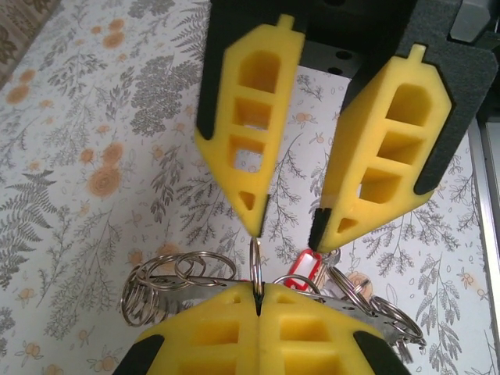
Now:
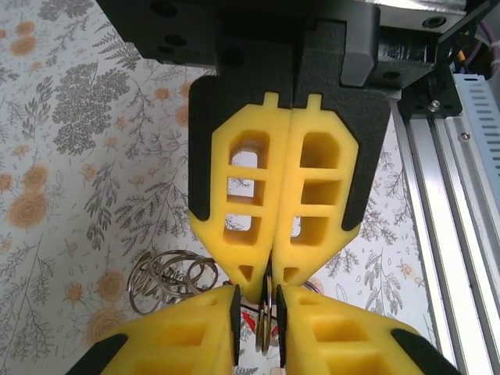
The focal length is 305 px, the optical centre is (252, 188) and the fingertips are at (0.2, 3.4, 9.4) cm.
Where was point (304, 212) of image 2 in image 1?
[377, 165]
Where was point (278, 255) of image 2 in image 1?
[341, 202]
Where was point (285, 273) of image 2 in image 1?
[341, 224]
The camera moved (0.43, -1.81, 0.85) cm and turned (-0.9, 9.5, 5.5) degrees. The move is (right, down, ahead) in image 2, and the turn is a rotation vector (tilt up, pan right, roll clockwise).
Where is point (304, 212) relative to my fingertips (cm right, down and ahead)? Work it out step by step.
Match in image 1: (377, 165)
Lens distortion: small
Without the rotation = (377, 165) rotated by (0.9, -9.5, -5.5) degrees = (319, 153)
Shift in y = 153 − 212 = -59 px
Pixels from centre = 153 − 188 = -35 px
Depth = (focal length × move down − pixels from centre × move ahead) / shift = (305 × (-1.81) − (-35) × 0.85) / (-59) = (-552.05 − (-29.75)) / (-59) = -522.3 / (-59) = 8.9 cm
Right of the camera = (x − centre x) × depth / focal length = (304 − 252) × 8.9 / 305 = 1.5 cm
Down from the camera = (y − centre y) × depth / focal length = (212 − 188) × 8.9 / 305 = 0.7 cm
Offset = (right, down, depth) − fingertips = (1.5, 0.7, 8.9) − (0.2, 3.4, 9.4) = (1.3, -2.7, -0.5) cm
Would the fingertips close on that exact spot? no
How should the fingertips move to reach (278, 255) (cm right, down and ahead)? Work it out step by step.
Match in image 1: (341, 202)
Lens distortion: small
Without the rotation = (341, 202) rotated by (0.9, -9.5, -5.5) degrees = (289, 191)
Shift in y = 191 − 255 = -64 px
Pixels from centre = 191 − 188 = 3 px
Depth = (focal length × move down − pixels from centre × move ahead) / shift = (305 × (-1.81) − 3 × 0.85) / (-64) = (-552.05 − 2.55) / (-64) = -554.6 / (-64) = 8.7 cm
Right of the camera = (x − centre x) × depth / focal length = (278 − 252) × 8.7 / 305 = 0.7 cm
Down from the camera = (y − centre y) × depth / focal length = (255 − 188) × 8.7 / 305 = 1.9 cm
Offset = (right, down, depth) − fingertips = (0.7, 1.9, 8.7) − (0.2, 3.4, 9.4) = (0.5, -1.5, -0.7) cm
Would the fingertips close on that exact spot? maybe
